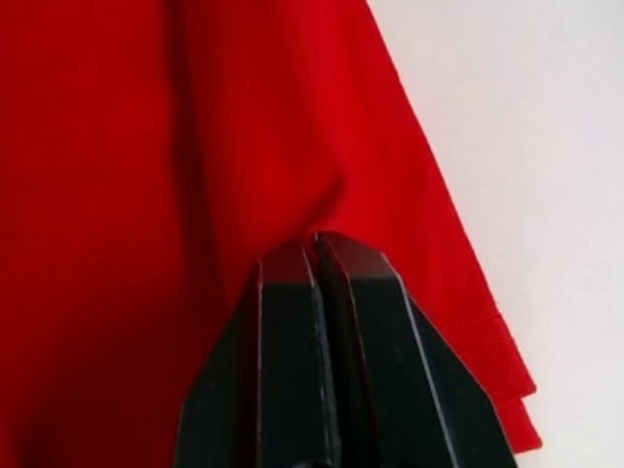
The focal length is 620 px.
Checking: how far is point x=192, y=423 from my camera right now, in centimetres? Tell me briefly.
About 6.2 centimetres.
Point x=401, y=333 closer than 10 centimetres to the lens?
Yes
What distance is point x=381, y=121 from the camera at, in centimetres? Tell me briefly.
13.0 centimetres from the camera.
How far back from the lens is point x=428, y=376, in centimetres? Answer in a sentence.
Point x=428, y=376 sits about 6.5 centimetres away.
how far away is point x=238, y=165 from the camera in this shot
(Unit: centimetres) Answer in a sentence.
That's 10.5 centimetres.
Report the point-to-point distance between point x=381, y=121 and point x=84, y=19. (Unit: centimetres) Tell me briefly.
About 6.5 centimetres, straight-line.
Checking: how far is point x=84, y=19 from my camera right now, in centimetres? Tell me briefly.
12.1 centimetres from the camera.
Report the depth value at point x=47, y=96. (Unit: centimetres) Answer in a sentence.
It's roughly 11.1 centimetres from the lens.
